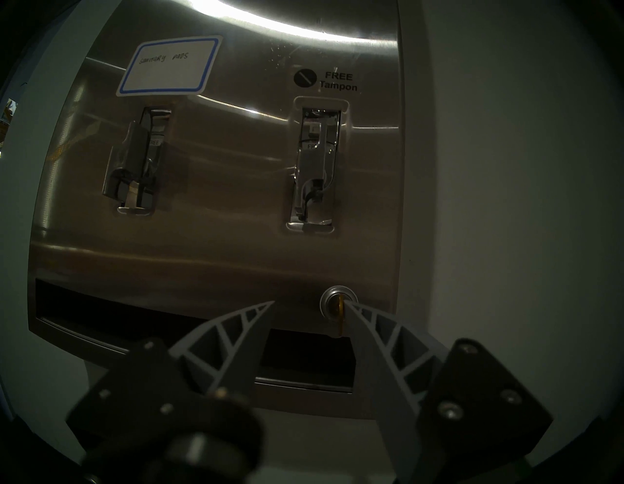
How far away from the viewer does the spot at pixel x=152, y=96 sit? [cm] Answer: Approximately 16.0 centimeters
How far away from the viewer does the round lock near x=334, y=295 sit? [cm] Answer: Approximately 14.1 centimeters
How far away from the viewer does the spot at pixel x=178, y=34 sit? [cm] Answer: Approximately 16.4 centimeters
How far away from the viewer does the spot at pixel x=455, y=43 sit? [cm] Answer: Approximately 22.2 centimeters
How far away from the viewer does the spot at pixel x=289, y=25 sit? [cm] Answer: Approximately 16.2 centimeters
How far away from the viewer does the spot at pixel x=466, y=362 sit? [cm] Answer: Approximately 6.5 centimeters
